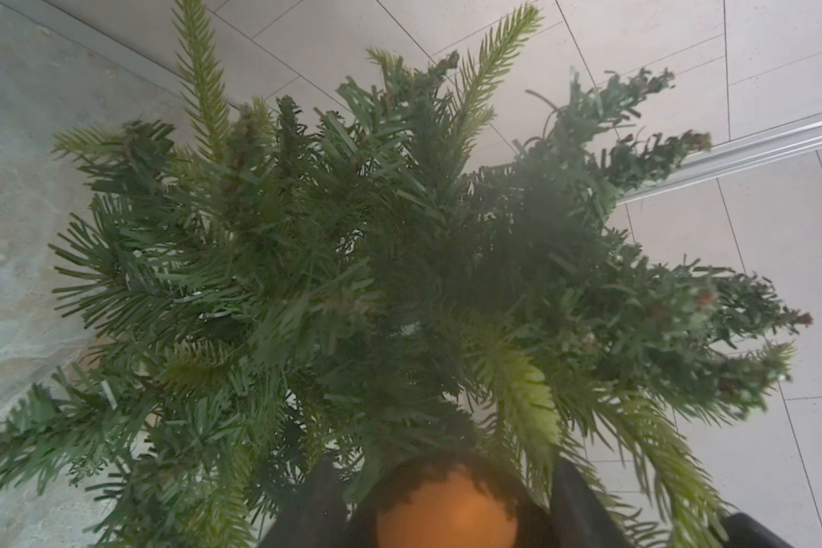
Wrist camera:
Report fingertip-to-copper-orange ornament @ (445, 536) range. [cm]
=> ~3.3 cm.
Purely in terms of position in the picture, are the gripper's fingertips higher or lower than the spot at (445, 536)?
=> Higher.
